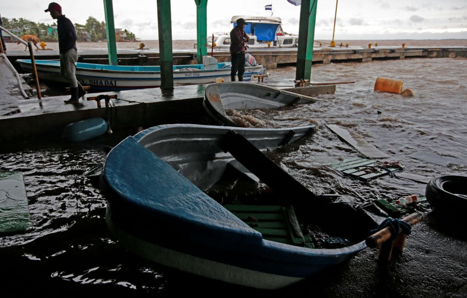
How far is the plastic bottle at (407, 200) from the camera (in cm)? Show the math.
Edges: (395, 202), (418, 197)
Real size ≈ 28.7 cm
Apparent size = √((418 − 395)² + (202 − 197)²) = 24 px
Focal length ≈ 300 px
Distance from the camera = focal length × real size ÷ apparent size = 300 × 28.7 ÷ 24 = 358.8 cm
